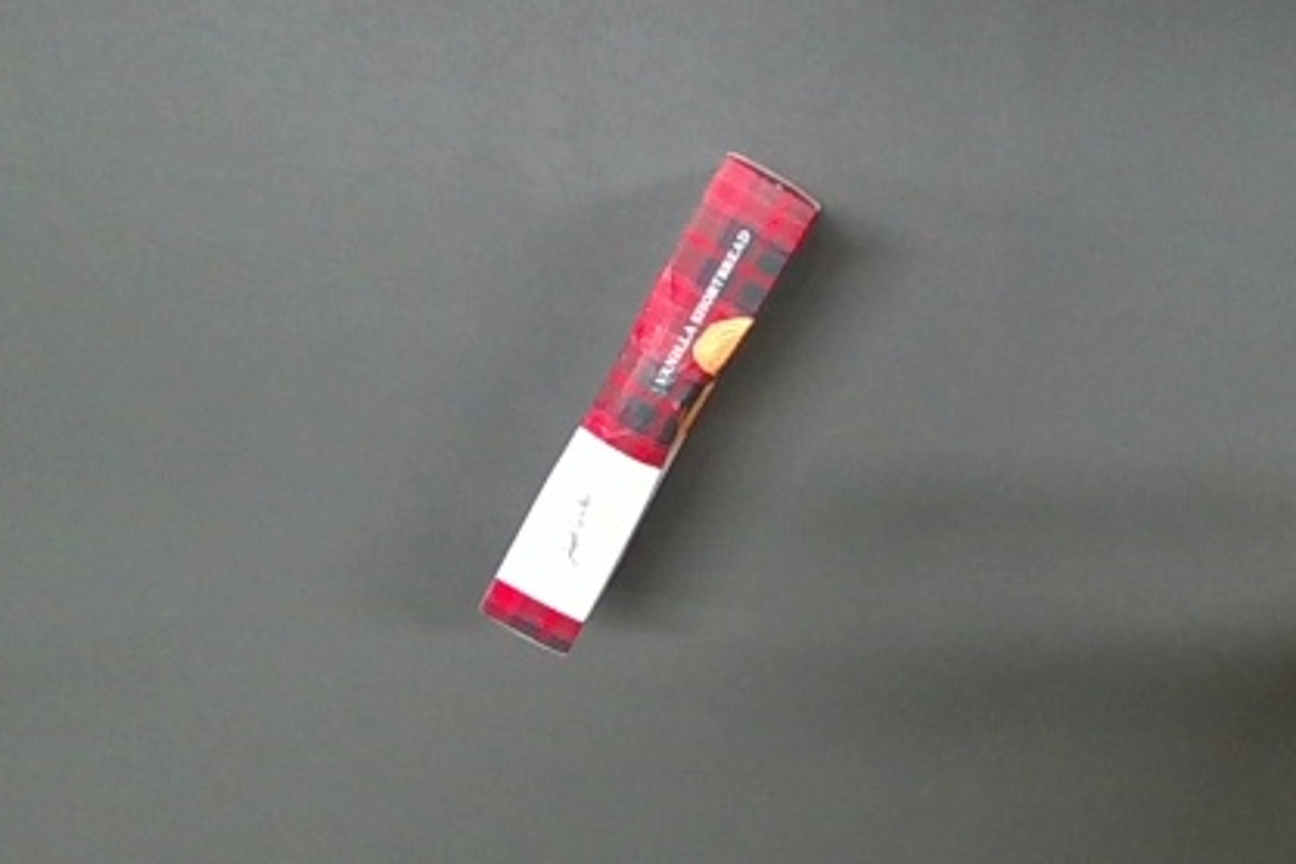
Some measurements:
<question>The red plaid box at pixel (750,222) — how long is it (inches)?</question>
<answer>8.6 inches</answer>
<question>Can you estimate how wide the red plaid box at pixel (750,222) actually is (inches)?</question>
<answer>1.5 inches</answer>
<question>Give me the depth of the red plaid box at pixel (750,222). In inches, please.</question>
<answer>17.6 inches</answer>
